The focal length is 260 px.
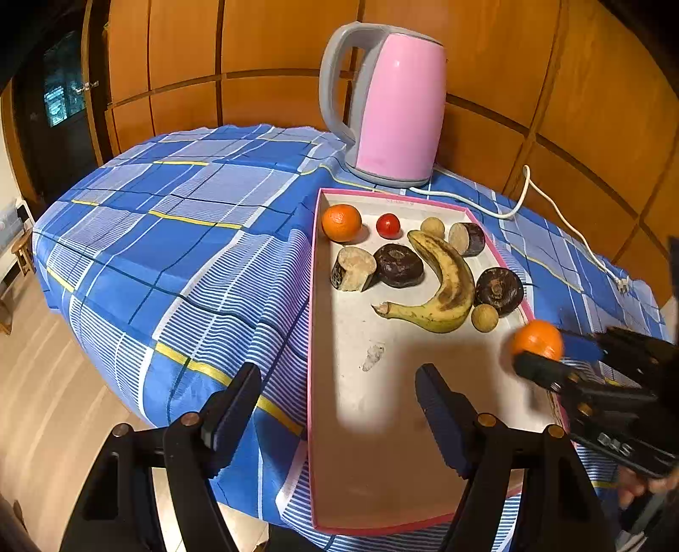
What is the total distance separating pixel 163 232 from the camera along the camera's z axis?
25.5 centimetres

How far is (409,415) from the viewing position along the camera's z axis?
15.2 cm

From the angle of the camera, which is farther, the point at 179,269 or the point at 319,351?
the point at 179,269

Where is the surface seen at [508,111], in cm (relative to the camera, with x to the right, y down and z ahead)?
(33.0, -35.6, 32.5)

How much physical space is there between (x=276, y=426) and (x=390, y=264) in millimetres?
148

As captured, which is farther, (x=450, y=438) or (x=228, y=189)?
(x=228, y=189)

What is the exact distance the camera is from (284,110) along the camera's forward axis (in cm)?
51.1

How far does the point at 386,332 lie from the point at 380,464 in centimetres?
9.7

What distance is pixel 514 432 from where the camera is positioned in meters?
0.06

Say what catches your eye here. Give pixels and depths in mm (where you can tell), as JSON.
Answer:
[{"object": "bench", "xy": [178, 238], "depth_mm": 248}, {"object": "pink kettle", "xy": [395, 106], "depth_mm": 268}, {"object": "long pink-rimmed tray", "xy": [313, 340]}, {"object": "spotted banana", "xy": [441, 289], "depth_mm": 201}, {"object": "small red tomato", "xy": [388, 226], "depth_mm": 256}]

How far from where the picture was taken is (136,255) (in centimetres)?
22.2

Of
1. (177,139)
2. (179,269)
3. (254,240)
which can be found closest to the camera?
(179,269)

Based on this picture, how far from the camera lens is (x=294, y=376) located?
0.522 feet

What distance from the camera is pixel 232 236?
255 mm

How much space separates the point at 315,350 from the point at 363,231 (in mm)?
150

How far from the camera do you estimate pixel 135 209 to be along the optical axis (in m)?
0.29

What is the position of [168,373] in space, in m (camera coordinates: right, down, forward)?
(-0.121, 0.056, 0.152)

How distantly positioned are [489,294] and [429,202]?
0.452 feet
